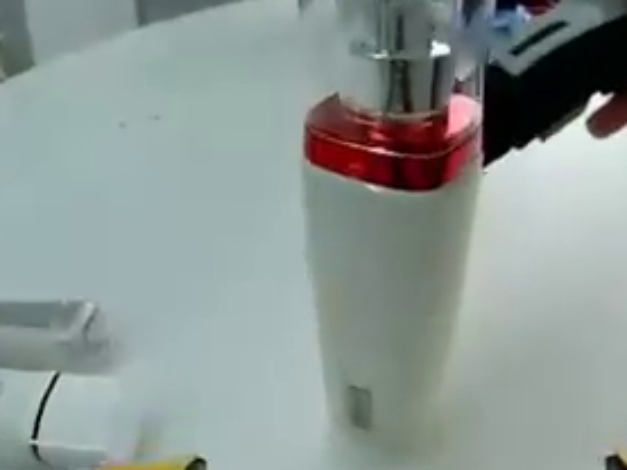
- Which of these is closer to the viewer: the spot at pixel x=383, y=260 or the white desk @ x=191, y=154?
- The spot at pixel x=383, y=260
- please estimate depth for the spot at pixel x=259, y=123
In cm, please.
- About 44.3 centimeters
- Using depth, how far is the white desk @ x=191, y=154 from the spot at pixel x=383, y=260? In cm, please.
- About 31.6 centimeters
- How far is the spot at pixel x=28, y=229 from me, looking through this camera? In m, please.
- About 0.321 meters
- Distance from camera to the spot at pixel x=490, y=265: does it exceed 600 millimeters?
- Nope
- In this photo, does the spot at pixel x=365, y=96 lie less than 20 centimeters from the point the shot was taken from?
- Yep
